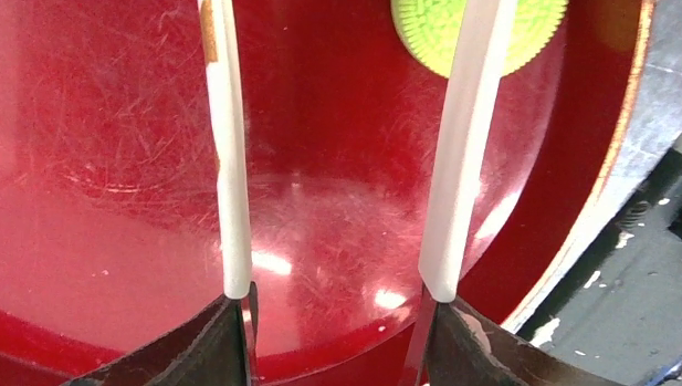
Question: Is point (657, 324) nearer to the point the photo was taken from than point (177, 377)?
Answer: No

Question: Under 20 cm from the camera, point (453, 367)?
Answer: Yes

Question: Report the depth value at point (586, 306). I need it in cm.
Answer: 18.8 cm

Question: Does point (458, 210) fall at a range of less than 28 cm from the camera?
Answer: Yes

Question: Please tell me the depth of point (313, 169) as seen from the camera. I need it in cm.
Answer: 15.9 cm

